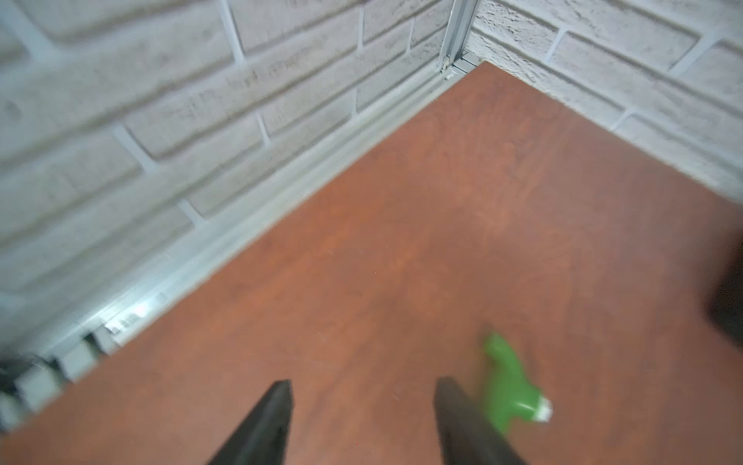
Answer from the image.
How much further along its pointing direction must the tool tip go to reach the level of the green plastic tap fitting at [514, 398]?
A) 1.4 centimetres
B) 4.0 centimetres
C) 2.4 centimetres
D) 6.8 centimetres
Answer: D
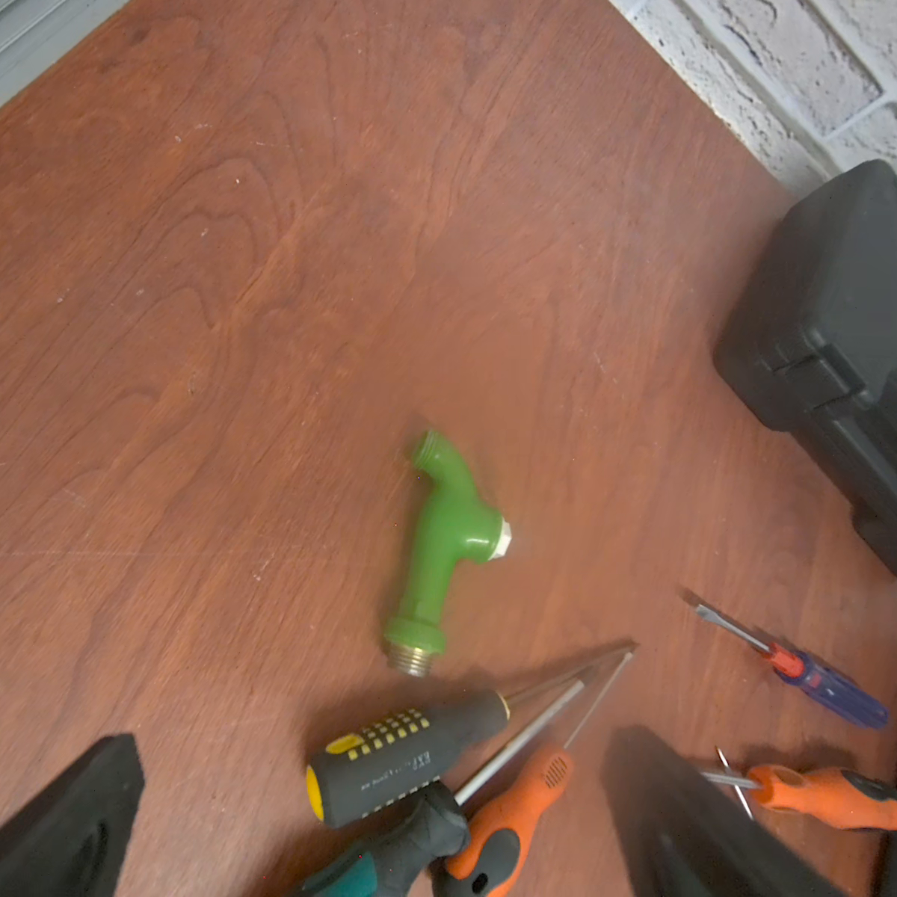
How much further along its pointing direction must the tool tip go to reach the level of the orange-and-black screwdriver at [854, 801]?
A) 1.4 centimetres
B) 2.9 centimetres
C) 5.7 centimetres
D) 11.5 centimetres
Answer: D
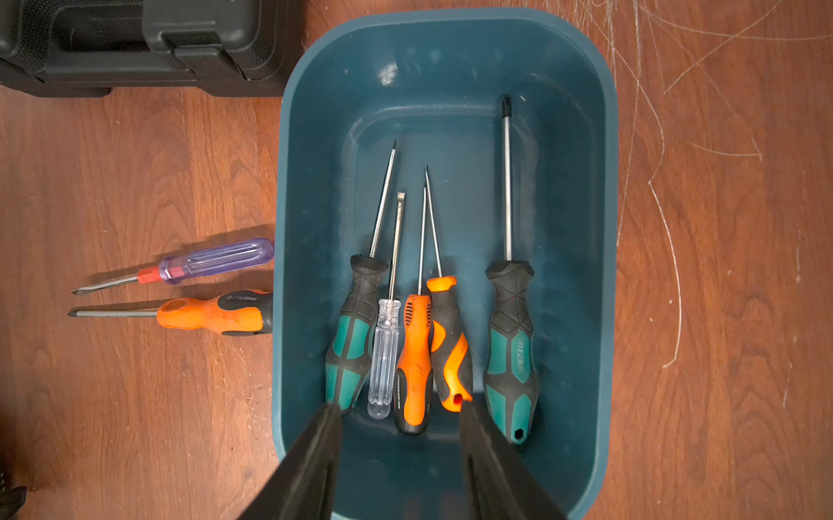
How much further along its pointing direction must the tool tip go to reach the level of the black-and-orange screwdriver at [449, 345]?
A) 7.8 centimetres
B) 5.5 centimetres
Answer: A
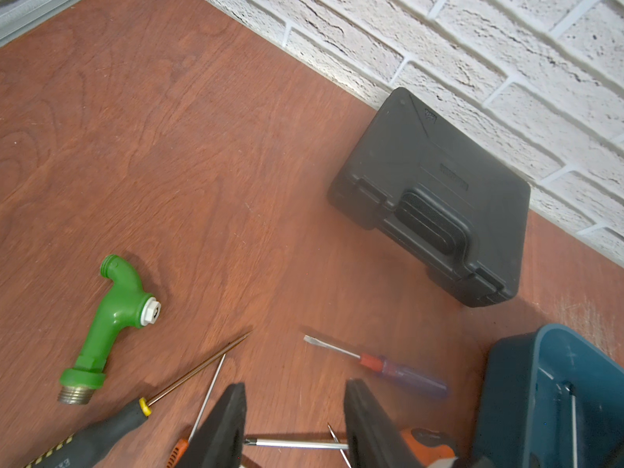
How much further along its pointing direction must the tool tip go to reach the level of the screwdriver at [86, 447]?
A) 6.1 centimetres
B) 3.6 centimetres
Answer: B
